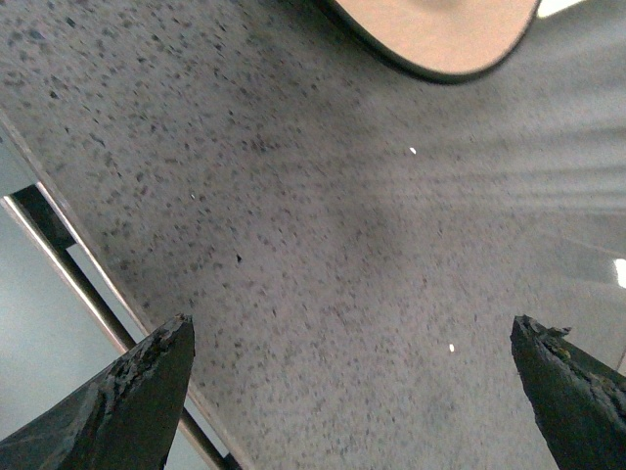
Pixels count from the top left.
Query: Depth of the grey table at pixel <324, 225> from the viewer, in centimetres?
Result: It's about 18.5 centimetres away.
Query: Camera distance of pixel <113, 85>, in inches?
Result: Roughly 4.9 inches from the viewpoint.
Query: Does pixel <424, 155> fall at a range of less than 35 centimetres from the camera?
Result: Yes.
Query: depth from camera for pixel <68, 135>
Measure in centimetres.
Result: It's 11.9 centimetres away.
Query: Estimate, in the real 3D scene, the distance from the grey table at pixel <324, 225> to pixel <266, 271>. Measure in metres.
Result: Roughly 0.037 metres.
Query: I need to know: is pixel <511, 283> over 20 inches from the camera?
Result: No.
